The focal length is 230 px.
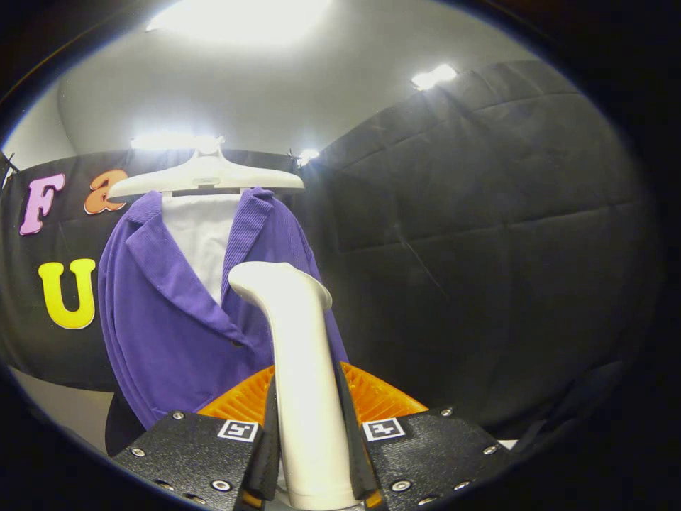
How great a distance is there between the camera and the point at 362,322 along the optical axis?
808 millimetres

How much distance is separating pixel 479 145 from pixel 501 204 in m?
0.194

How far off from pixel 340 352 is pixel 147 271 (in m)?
0.333

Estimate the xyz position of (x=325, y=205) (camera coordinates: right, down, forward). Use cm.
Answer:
(-6.0, -25.1, 99.3)

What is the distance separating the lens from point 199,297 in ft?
0.840

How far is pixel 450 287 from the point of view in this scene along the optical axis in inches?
22.42

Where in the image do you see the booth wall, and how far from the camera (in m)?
[489,233], 0.488 m

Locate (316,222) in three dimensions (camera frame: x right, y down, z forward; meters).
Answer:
(-0.109, -0.174, 1.048)

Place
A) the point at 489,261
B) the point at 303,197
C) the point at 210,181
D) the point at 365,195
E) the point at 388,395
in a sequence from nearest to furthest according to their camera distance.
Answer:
1. the point at 388,395
2. the point at 210,181
3. the point at 489,261
4. the point at 365,195
5. the point at 303,197

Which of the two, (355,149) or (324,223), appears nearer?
(355,149)

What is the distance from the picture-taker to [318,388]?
93mm

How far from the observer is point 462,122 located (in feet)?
1.631

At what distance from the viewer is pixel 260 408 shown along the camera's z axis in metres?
0.077

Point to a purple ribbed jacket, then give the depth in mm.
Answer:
(169, 333), 230 mm

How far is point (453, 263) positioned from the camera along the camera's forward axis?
56.6 centimetres

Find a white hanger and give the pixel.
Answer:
(205, 178)

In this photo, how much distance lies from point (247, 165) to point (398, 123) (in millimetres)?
751

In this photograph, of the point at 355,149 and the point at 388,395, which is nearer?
the point at 388,395

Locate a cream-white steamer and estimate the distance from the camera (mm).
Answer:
(295, 355), 110 mm

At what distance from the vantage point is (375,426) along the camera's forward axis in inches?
2.34

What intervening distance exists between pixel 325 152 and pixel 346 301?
31.13 inches
